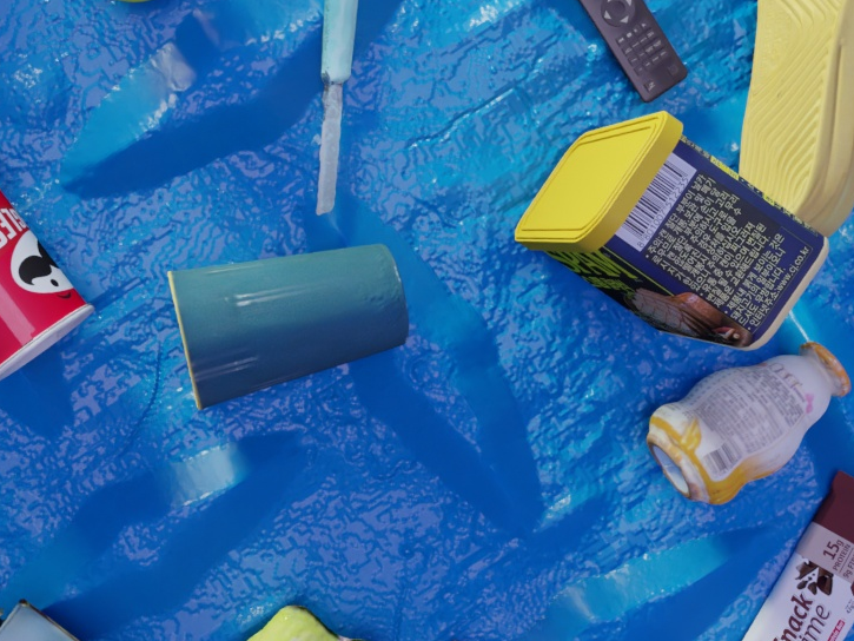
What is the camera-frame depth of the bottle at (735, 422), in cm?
60.9
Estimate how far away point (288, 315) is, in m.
0.56
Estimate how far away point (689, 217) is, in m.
0.53
